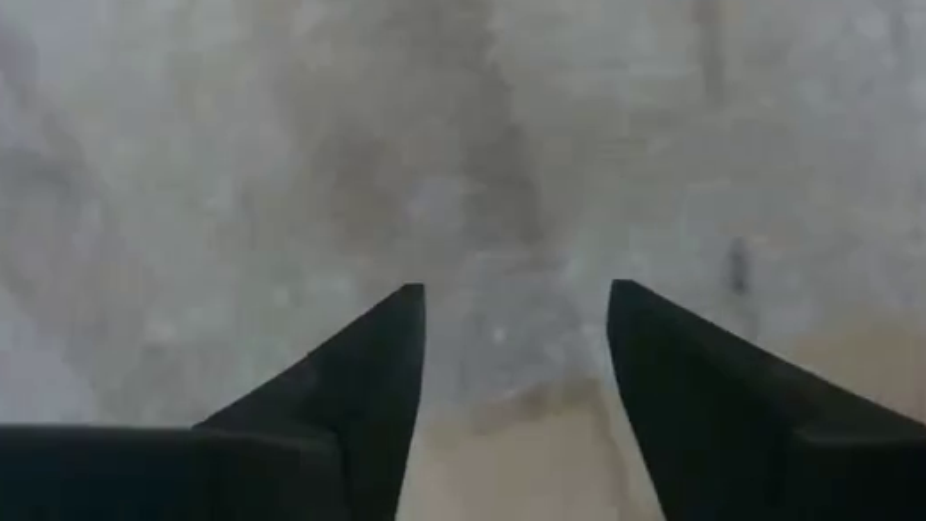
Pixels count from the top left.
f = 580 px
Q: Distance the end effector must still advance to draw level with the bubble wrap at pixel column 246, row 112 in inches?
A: About 0.7 inches.
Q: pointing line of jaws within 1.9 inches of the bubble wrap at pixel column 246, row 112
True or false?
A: False.
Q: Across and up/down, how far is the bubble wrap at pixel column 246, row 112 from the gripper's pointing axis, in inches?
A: Left by 2.1 inches / up by 1.3 inches.
